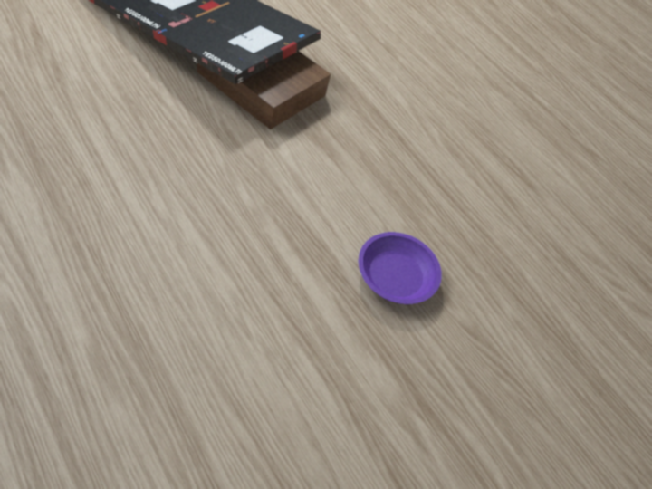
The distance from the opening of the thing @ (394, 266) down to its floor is 0.8 cm.
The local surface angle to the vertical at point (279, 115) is 0°.
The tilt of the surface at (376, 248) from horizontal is 48°.
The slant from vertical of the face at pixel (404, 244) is 39°.
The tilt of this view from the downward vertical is 38°.
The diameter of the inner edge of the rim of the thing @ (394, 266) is 5.0 cm.
